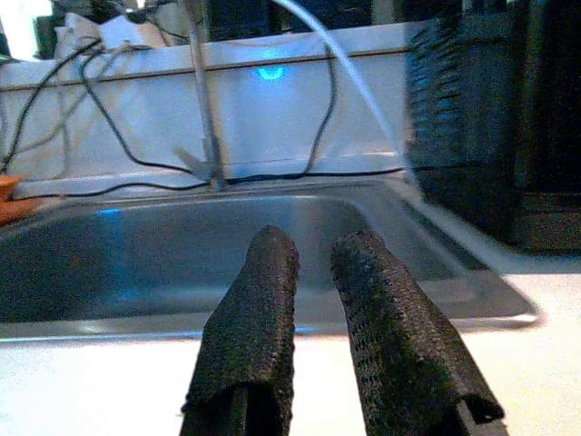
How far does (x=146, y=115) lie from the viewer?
61.8cm

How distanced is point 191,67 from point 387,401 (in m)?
0.604

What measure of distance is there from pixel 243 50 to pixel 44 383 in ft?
1.723

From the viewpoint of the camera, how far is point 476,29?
0.957 ft

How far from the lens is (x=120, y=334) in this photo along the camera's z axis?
0.636 ft

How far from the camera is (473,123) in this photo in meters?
0.308

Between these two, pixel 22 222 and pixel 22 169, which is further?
pixel 22 169

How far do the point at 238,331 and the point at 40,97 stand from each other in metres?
0.717

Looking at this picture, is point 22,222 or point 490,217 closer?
point 490,217

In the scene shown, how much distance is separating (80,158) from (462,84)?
62.3 centimetres

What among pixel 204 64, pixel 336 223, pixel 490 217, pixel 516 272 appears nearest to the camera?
pixel 516 272

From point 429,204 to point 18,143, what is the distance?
68.2 centimetres

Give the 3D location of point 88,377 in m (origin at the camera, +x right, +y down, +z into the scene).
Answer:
(-0.092, 0.074, 0.165)

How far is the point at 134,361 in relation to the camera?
0.172 m

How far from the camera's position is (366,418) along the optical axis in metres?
0.073

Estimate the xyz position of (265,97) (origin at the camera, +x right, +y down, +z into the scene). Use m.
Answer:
(-0.041, -0.197, 0.610)

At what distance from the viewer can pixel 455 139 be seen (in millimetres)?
344

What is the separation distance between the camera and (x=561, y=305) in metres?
0.195

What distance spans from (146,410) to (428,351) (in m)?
0.126

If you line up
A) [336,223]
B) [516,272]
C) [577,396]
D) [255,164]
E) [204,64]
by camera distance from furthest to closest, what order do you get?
[255,164] > [204,64] > [336,223] > [516,272] > [577,396]

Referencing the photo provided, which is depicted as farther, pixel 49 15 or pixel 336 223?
pixel 49 15

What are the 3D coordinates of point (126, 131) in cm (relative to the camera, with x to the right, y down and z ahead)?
(-28.3, -14.4, 62.6)

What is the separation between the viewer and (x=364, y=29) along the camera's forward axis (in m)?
0.539
